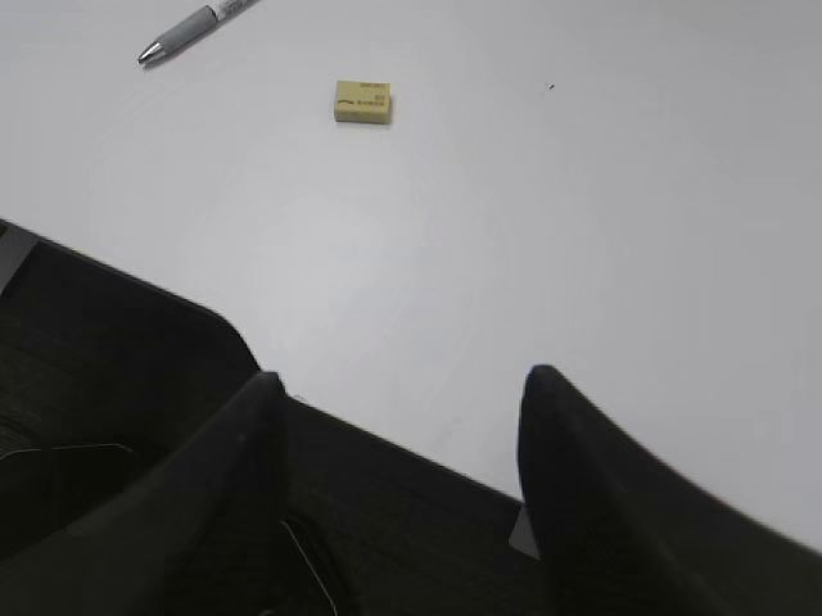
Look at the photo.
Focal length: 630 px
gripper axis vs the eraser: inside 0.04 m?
yes

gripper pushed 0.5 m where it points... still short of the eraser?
no

